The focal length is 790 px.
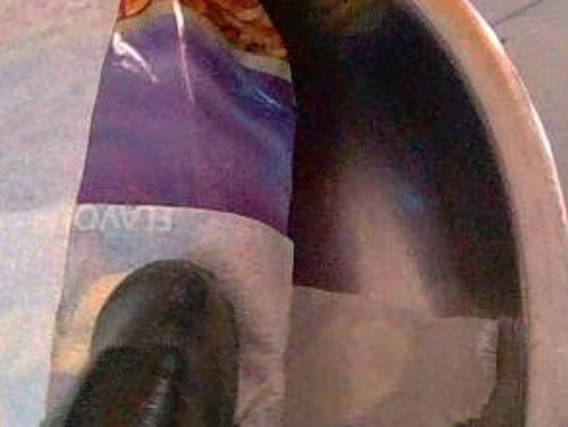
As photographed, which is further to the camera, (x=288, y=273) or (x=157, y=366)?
(x=288, y=273)

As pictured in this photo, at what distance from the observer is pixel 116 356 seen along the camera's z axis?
7.6 cm

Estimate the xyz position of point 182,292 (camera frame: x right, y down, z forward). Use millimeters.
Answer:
(-12, 9, 92)

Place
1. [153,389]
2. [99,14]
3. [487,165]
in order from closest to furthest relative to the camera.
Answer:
1. [153,389]
2. [487,165]
3. [99,14]

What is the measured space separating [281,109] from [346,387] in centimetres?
4.5

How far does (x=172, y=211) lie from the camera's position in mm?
108

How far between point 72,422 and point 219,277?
0.040m

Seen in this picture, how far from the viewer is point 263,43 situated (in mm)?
134

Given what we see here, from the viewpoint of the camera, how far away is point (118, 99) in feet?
0.401

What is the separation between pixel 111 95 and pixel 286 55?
1.20 inches

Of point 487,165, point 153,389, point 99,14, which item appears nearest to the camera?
point 153,389

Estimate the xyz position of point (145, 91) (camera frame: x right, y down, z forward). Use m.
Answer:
(-0.021, -0.018, 0.122)

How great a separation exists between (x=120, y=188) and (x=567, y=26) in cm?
7.2

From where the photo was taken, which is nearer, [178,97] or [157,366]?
[157,366]

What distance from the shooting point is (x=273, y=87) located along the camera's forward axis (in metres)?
0.129

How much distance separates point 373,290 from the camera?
0.390 feet

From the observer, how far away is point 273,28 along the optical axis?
13.6cm

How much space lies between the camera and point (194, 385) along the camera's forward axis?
7.5cm

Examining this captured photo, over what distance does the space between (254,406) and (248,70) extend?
56mm

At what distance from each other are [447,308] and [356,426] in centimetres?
2.1

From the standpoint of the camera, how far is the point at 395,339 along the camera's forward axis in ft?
0.364

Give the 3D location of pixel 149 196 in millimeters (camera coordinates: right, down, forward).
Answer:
(-18, -2, 111)
